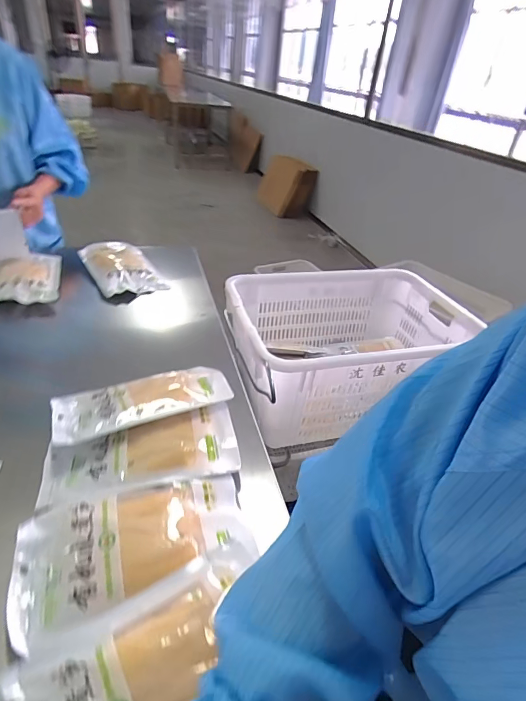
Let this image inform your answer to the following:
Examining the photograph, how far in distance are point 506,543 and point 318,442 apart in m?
0.842

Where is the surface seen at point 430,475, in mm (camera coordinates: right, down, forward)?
(93, 69, 221)

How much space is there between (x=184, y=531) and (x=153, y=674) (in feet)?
0.435

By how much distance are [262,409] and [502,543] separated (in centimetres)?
69.4

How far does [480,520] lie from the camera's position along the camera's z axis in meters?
0.194

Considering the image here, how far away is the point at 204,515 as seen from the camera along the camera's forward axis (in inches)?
18.84

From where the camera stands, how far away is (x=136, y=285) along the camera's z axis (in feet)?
3.204

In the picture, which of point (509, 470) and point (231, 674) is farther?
point (231, 674)

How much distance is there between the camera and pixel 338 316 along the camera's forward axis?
129.3cm

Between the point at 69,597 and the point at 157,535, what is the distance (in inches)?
3.87

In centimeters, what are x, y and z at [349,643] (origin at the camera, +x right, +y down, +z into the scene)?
(6.1, 20.8, 28.3)

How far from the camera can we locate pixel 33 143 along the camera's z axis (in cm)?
103.8

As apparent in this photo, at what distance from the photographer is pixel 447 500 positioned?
20.3cm

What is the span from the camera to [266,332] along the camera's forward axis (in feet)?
4.092

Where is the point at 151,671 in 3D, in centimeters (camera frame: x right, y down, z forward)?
(-9.7, 27.9, 34.8)

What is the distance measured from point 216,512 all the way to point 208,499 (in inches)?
0.81

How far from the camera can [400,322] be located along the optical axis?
134.3 cm

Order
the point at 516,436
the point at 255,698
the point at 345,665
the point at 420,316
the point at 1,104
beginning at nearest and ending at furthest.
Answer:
the point at 516,436 → the point at 255,698 → the point at 345,665 → the point at 1,104 → the point at 420,316

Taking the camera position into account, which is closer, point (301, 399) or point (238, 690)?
point (238, 690)

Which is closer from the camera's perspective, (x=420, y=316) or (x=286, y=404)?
(x=286, y=404)

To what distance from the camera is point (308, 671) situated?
10.04 inches

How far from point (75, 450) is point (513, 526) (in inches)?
20.71

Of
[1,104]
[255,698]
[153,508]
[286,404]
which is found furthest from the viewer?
[1,104]
